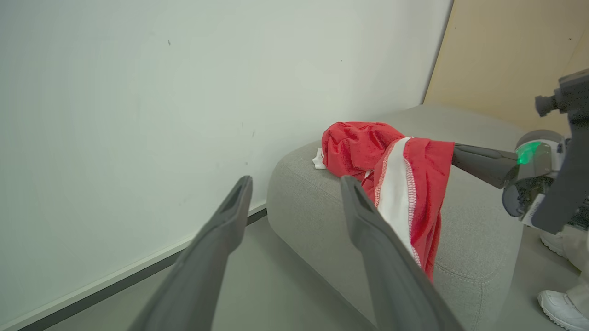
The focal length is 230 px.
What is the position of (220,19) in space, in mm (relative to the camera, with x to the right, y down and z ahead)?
(-170, -347, 484)

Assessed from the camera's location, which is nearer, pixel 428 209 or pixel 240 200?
pixel 240 200

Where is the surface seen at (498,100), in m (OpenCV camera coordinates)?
(0.916, -0.337, 0.977)

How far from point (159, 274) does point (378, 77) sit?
1124 millimetres

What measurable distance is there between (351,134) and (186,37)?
0.42 metres

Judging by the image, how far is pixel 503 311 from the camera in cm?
59.9

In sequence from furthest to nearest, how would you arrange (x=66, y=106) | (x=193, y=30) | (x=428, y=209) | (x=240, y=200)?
(x=193, y=30)
(x=66, y=106)
(x=428, y=209)
(x=240, y=200)

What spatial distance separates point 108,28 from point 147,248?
0.51m

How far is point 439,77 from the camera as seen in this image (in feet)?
3.73

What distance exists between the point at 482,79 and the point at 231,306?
1366mm

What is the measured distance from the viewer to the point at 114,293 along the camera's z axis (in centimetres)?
55.5

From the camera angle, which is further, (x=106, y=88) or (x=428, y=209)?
(x=106, y=88)

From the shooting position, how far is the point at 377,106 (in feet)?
3.62

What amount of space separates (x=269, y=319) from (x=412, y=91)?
1.36 metres

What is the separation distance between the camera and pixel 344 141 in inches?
19.90

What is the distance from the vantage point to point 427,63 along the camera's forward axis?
1270 millimetres

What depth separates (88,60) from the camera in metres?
0.37

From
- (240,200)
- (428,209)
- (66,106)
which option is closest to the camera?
(240,200)

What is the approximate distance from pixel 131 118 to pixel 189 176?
19.3cm

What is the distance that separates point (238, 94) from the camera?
1.936 ft

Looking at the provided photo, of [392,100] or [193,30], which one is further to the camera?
[392,100]

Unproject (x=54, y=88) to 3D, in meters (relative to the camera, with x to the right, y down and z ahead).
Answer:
(-0.416, -0.147, 0.351)

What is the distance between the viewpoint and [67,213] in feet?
1.42
